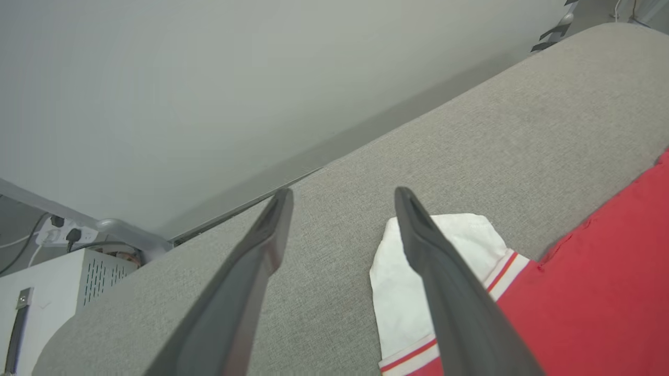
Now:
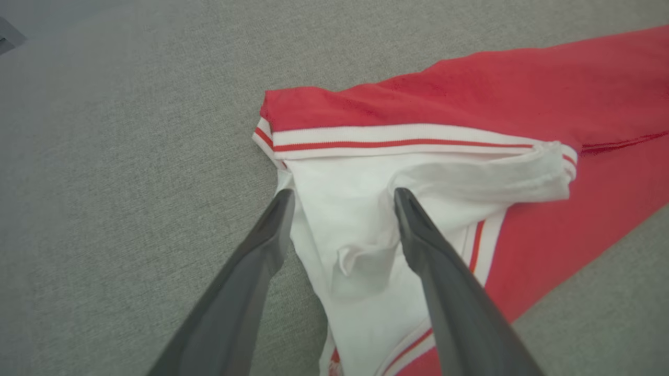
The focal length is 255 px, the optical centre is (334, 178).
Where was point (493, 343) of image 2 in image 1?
on the gripper
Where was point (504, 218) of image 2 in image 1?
out of view
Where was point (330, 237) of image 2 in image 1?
out of view
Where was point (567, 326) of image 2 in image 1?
out of view
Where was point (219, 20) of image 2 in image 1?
[331, 302]
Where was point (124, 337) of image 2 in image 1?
out of view
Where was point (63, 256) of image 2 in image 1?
out of view
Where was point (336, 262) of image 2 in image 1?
out of view
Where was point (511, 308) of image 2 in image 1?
out of view
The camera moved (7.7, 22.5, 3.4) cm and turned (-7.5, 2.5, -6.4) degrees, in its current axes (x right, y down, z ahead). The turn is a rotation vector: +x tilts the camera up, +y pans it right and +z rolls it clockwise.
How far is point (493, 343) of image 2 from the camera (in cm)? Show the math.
Match in image 1: it moves with the camera, so can't triangulate
Depth by eye ≈ 5.4 cm
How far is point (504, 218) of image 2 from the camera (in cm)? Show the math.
Match in image 1: out of view, so can't triangulate
Depth by eye ≈ 14.3 cm
